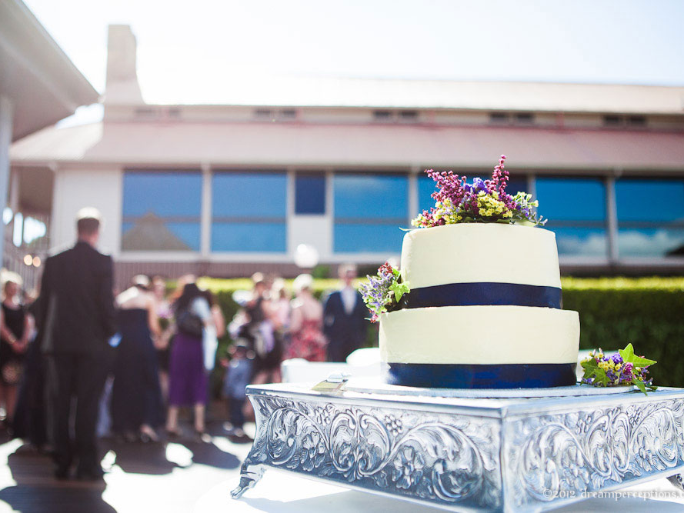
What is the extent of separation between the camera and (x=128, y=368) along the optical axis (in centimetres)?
677

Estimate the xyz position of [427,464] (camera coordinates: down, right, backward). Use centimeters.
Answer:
(77, 32, -214)

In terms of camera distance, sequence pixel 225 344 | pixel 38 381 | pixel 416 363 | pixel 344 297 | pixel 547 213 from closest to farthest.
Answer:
pixel 416 363
pixel 38 381
pixel 344 297
pixel 225 344
pixel 547 213

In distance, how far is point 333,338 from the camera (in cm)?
725

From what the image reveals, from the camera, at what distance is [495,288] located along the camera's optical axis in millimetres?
2520

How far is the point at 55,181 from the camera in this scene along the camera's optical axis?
48.5 ft

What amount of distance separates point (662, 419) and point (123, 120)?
15.8 metres

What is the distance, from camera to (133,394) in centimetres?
684

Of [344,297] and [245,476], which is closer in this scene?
[245,476]

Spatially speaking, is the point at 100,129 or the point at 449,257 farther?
the point at 100,129

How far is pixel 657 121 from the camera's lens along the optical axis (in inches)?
653

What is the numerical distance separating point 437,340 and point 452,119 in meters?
14.6

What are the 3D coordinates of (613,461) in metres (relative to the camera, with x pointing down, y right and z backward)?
(0.82, 1.09, -2.32)

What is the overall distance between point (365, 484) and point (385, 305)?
0.87 meters

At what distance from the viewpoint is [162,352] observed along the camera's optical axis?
789cm

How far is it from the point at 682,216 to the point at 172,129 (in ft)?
45.8

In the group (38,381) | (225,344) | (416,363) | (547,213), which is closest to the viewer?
(416,363)

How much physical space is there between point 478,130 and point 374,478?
48.6 ft

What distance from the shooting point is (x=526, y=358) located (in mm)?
2489

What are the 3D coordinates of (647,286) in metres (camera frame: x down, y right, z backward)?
(0.46, 4.72, -8.95)

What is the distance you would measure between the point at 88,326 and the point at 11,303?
3734 millimetres

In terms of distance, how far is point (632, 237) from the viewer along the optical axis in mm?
15534

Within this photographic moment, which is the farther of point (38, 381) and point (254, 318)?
point (254, 318)
